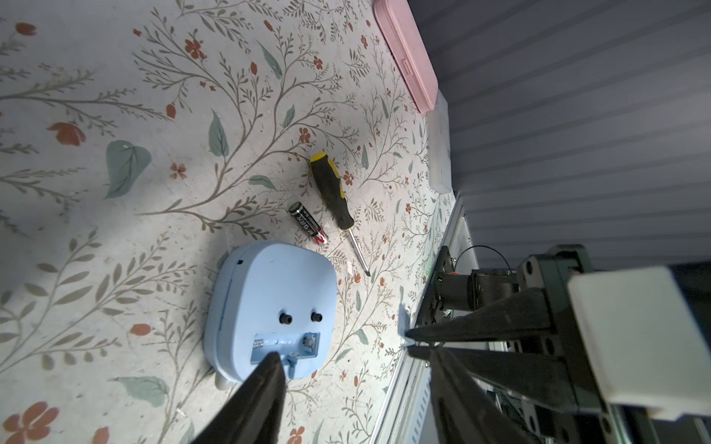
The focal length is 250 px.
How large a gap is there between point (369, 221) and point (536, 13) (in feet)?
1.567

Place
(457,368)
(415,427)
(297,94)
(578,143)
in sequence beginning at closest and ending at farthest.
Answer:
(457,368)
(297,94)
(415,427)
(578,143)

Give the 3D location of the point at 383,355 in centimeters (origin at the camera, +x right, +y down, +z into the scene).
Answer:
(3.7, 16.5, 32.8)

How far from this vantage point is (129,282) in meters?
0.140

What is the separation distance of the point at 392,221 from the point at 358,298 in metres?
0.130

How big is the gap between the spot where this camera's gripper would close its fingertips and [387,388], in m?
0.284

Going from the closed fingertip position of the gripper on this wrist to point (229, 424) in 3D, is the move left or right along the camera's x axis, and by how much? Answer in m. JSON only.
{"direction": "left", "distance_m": 0.031}

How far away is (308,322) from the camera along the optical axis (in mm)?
189

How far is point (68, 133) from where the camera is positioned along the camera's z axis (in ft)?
0.416

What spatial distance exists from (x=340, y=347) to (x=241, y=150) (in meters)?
0.206

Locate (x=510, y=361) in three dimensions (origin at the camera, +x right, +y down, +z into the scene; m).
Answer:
(0.075, 0.063, 0.120)

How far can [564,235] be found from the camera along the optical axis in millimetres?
628

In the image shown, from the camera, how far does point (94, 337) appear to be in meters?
0.127

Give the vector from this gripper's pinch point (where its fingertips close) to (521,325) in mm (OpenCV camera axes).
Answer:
(86, -1, 33)

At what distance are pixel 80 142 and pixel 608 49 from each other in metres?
0.695

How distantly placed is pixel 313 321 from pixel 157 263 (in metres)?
0.108

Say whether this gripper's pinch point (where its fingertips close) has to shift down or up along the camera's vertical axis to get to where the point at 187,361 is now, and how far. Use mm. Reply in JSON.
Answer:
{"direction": "down", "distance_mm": 32}

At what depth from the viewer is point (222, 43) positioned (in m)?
0.195

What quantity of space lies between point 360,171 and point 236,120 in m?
0.164

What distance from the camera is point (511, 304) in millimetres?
132

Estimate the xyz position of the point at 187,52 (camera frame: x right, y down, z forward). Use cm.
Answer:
(-11.7, -11.1, 17.4)

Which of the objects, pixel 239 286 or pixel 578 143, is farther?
pixel 578 143

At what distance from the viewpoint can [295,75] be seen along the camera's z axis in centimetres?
25.2

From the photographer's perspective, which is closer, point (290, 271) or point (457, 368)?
point (457, 368)

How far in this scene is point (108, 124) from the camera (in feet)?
0.456

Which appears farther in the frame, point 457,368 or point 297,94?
point 297,94

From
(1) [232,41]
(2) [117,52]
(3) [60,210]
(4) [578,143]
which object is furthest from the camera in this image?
(4) [578,143]
